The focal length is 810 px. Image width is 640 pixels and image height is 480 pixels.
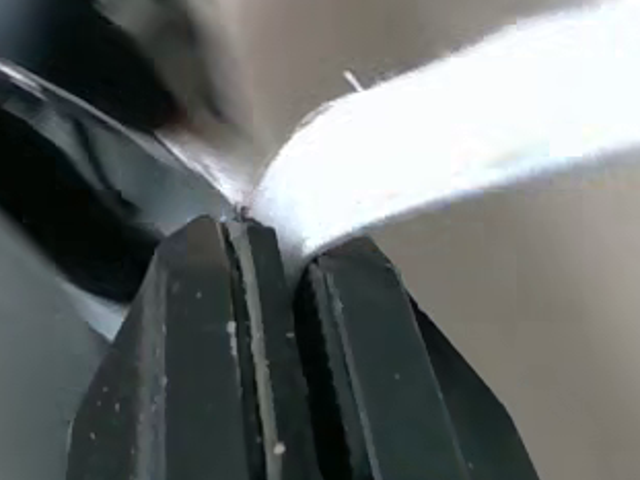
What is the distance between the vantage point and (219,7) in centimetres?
32.1

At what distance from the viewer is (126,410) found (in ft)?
0.203

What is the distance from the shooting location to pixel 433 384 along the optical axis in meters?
0.066

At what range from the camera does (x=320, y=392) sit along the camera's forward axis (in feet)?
0.215

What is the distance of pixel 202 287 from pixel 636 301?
144 mm

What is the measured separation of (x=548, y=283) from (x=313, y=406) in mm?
145

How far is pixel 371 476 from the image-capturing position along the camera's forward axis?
59 millimetres

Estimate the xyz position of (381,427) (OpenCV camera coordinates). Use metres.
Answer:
(0.004, 0.014, 0.062)

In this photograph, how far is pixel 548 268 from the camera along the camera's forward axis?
20.2cm

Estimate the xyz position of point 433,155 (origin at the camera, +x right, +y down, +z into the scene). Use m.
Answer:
(0.010, -0.008, 0.076)

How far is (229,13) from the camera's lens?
1.032 ft

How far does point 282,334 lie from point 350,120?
0.024m

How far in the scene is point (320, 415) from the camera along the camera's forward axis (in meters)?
0.065

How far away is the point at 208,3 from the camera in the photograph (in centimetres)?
32.7

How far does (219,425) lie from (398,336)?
0.017 meters

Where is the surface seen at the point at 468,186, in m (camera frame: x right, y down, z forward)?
(0.013, -0.005, 0.076)
